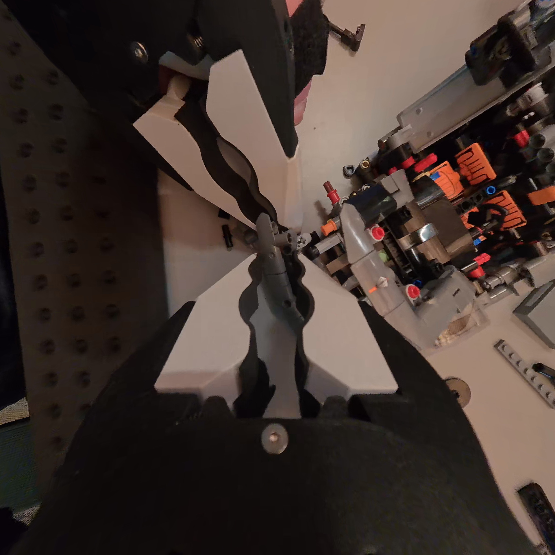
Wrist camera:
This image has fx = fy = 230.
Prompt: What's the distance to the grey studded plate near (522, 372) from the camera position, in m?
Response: around 0.172 m

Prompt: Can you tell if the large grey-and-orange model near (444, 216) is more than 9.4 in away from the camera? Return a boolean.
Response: false

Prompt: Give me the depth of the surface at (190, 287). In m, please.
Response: around 0.174 m

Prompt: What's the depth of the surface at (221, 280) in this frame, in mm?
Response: around 105 mm

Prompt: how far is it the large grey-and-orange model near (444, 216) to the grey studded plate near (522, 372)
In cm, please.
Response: around 14.3 cm

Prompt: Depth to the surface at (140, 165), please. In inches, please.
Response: around 6.2 in

